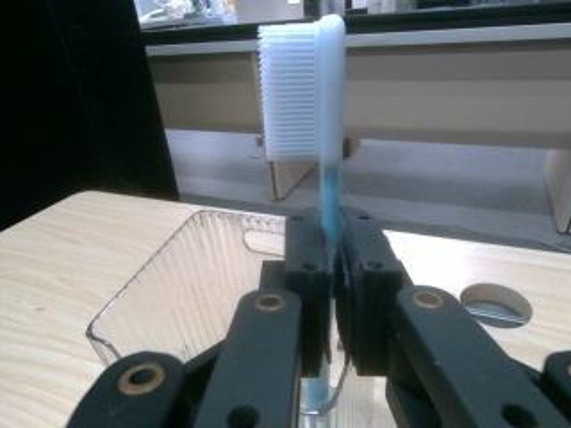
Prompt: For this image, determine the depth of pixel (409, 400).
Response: Somewhere near 0.069 meters.

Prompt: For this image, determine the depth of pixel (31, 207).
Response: Somewhere near 1.291 meters.

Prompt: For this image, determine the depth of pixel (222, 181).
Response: Somewhere near 2.253 meters.

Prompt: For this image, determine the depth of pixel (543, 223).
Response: Somewhere near 1.461 meters.

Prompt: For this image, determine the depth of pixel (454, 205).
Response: Somewhere near 1.661 meters.

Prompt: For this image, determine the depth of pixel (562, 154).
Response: Somewhere near 1.438 meters.

